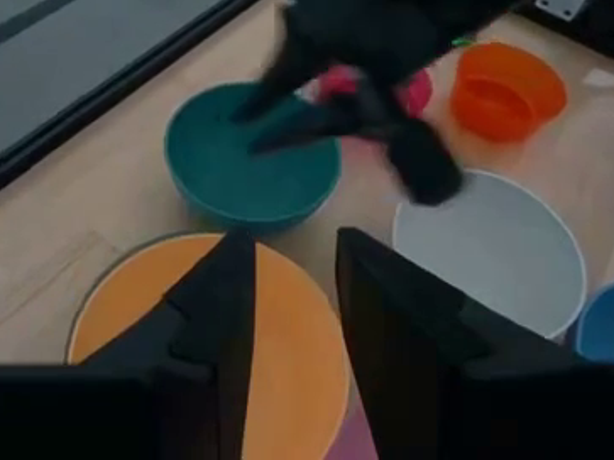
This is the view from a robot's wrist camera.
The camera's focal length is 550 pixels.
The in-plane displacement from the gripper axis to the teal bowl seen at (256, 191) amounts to 1 cm left and 14 cm down.
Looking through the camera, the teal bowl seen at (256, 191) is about 50 cm away.
